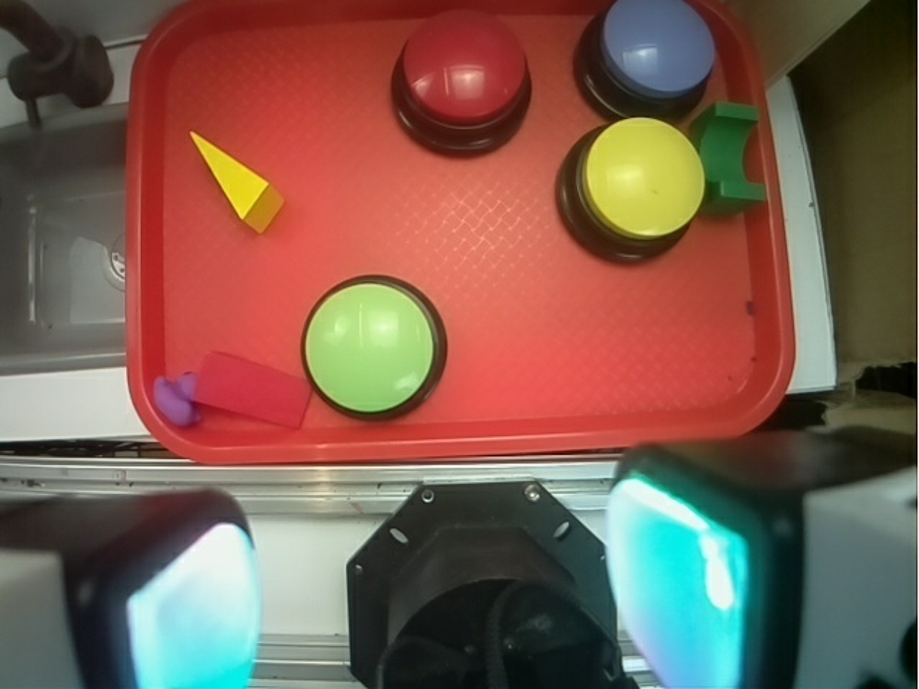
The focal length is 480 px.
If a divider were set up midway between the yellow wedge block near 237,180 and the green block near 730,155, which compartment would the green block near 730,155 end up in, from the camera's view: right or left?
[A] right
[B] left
[A] right
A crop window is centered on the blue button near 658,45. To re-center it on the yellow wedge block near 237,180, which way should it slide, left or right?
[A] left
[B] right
[A] left
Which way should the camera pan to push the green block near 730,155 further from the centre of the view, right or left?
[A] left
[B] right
[A] left
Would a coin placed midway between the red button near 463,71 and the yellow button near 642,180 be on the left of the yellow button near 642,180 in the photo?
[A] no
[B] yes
[B] yes
